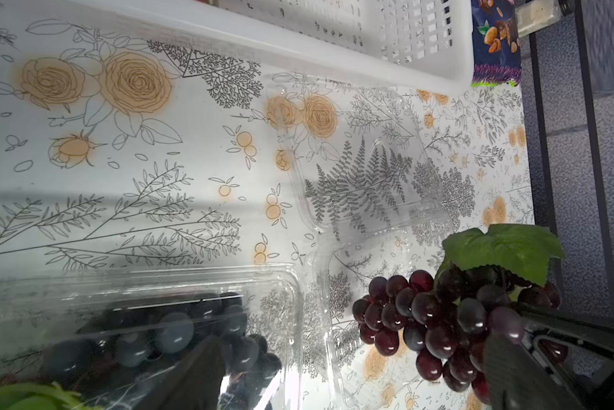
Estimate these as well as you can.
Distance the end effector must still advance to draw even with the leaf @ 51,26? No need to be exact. 14 centimetres.
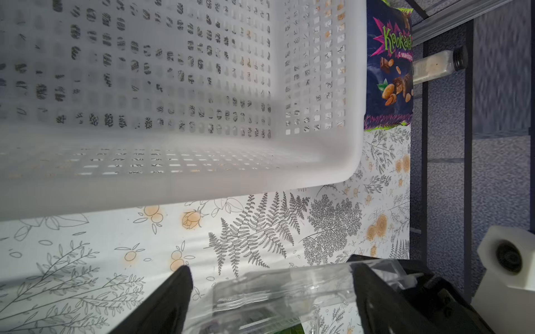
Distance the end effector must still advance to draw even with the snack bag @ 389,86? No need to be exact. 30 centimetres.
